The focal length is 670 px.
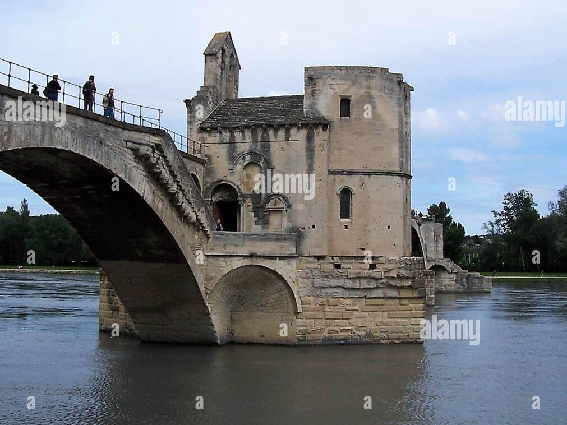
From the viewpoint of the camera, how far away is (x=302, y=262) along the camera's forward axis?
2507cm

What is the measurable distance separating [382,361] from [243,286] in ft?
19.7

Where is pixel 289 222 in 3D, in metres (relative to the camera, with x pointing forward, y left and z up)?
(26.41, -0.24, -0.41)

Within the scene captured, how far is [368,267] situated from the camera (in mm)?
25547

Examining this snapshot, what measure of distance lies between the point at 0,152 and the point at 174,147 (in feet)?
22.9

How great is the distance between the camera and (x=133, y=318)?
2550cm

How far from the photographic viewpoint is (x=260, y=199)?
26735mm

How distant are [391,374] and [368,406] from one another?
12.8 ft

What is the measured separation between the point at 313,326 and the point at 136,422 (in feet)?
35.1

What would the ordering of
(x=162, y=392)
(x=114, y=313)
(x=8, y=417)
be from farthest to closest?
(x=114, y=313) → (x=162, y=392) → (x=8, y=417)

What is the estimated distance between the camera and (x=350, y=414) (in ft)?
52.8

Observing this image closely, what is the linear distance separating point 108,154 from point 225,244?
21.7 feet

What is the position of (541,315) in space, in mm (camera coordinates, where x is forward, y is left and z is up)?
(40150, -15427, -6186)

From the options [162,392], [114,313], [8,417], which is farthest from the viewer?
[114,313]

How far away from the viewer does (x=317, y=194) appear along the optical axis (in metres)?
26.2

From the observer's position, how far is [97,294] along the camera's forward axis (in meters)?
54.8

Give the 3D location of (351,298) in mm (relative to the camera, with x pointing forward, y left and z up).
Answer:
(25176, -2544, -3205)

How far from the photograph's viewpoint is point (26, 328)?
30776 millimetres

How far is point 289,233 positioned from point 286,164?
3.08 m

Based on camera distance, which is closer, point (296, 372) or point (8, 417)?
point (8, 417)

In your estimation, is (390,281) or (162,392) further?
(390,281)

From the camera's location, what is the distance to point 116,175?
19535 mm

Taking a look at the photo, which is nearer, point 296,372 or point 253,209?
point 296,372
